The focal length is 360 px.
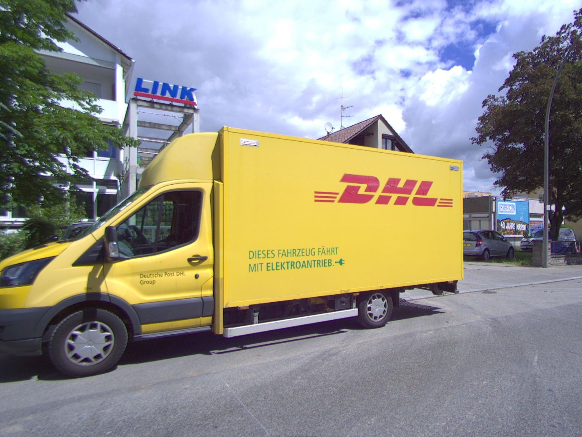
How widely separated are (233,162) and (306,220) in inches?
49.2

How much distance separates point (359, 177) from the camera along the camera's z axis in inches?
215

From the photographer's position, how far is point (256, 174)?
464cm

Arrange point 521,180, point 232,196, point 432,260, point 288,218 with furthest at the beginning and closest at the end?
point 521,180, point 432,260, point 288,218, point 232,196

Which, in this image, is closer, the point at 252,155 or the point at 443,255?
the point at 252,155

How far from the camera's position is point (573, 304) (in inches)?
268

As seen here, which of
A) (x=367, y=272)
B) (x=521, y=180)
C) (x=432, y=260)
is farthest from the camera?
(x=521, y=180)

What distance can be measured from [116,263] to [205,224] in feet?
3.40

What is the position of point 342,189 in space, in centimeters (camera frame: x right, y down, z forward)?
(77, -42, 529)

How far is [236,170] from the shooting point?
4.52m

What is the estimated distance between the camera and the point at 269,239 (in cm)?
475

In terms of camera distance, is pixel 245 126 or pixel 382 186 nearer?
pixel 245 126

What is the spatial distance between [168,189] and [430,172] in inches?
171

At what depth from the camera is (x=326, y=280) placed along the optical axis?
514cm

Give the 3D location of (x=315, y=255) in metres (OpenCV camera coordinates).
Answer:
(0.35, 0.50, 5.06)

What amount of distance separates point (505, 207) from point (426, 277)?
30210 mm

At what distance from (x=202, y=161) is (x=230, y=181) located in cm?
43

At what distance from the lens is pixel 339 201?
5.26 metres

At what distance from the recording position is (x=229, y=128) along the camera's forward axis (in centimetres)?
449

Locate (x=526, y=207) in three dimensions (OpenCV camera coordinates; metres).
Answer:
(22.28, -0.99, 32.72)

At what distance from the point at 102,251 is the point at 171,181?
1.07m

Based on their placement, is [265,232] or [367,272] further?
[367,272]

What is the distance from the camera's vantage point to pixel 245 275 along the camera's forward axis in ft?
15.0
